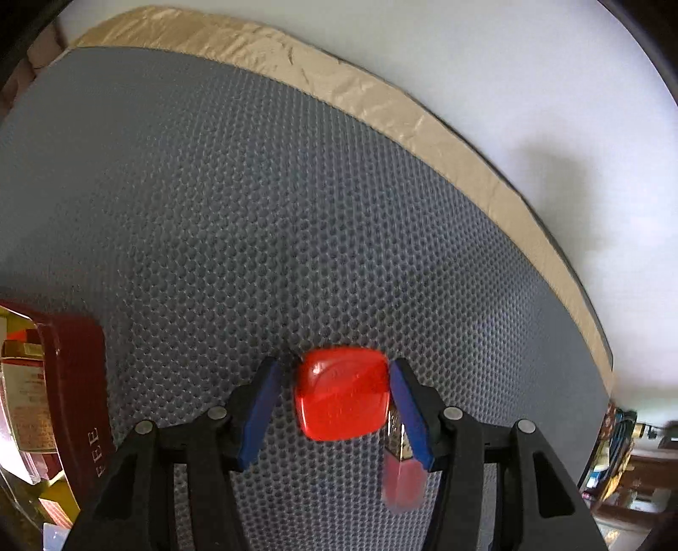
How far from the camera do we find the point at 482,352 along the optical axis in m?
0.168

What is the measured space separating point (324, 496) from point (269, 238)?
15.7cm

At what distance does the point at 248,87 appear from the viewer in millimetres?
141

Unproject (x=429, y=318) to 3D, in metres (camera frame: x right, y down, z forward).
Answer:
(0.059, 0.018, 0.156)

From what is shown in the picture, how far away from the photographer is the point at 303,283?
13.8 centimetres

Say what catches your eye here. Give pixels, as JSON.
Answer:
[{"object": "grey mesh mat", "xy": [254, 203]}]

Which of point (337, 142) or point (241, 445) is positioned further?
point (337, 142)

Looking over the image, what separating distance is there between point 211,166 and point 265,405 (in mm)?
133

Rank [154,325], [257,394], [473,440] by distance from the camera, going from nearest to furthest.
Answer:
[473,440] < [257,394] < [154,325]

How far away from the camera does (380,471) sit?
0.444 feet

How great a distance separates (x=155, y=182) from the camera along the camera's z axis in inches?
4.64

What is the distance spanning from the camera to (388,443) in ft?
0.437

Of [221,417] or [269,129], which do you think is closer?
[221,417]

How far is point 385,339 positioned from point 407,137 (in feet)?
0.509

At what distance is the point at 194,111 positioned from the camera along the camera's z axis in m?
0.128

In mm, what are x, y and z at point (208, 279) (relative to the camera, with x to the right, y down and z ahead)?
(-66, -6, 124)

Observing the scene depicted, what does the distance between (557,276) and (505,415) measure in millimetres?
170

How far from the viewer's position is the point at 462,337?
16.5 centimetres
